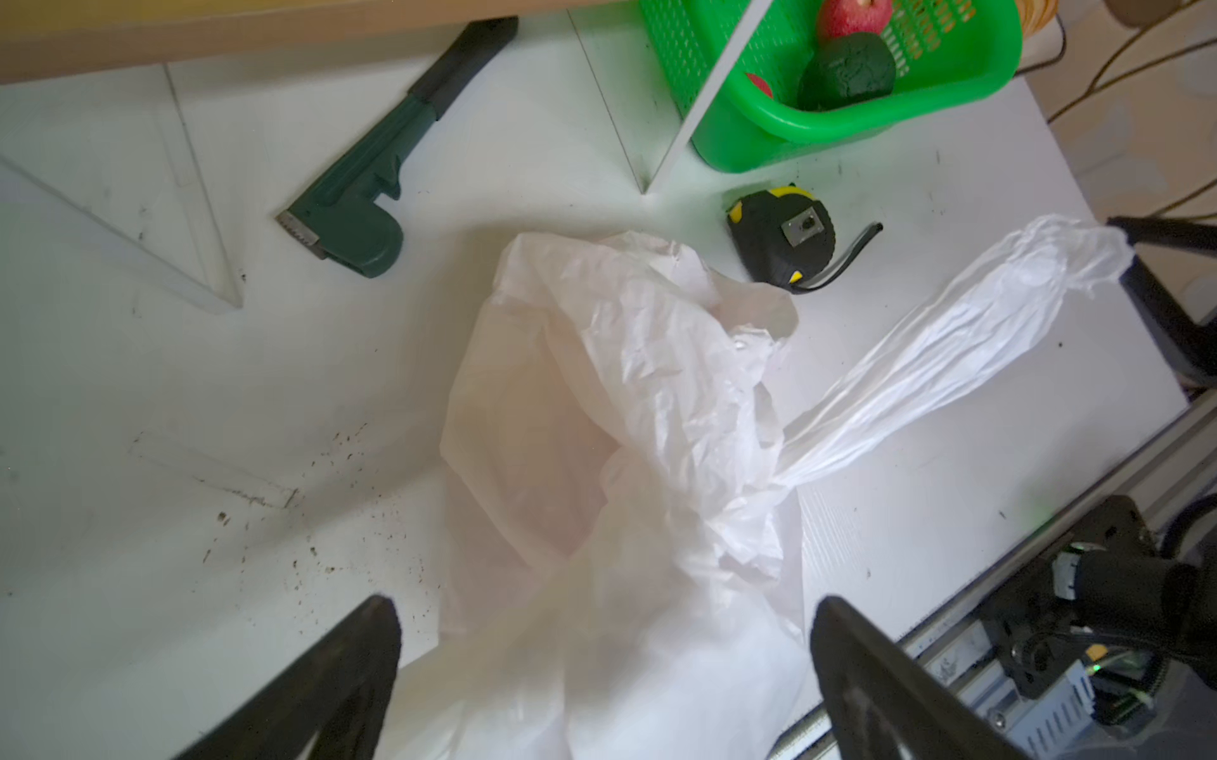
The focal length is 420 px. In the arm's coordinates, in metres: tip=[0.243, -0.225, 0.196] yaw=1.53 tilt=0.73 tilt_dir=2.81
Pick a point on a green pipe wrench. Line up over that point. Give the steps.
Green pipe wrench: at (344, 228)
Where the gripper would land: (531, 537)
Offset right in the picture ~ -0.117 m
Offset up in the picture ~ 0.170 m
Picture right, in the arm's axes = (cos(yaw), sin(yaw)) = (cos(1.53), sin(1.53)) = (0.041, 0.999)
Picture up, in the arm's axes = (-sin(yaw), cos(yaw)) = (-0.999, 0.041)
Move = offset right * picture right + offset up * picture up = -0.117 * (0.041, 0.999) + 0.170 * (-0.999, 0.041) = (-0.175, -0.110) m
Target = tip + move = (0.243, -0.225) + (-0.175, -0.110) = (0.068, -0.335) m
Length of the move = sqrt((-0.175)**2 + (-0.110)**2) = 0.207 m
Lined up already (within 0.02 m)? 0.207 >= 0.02, so no
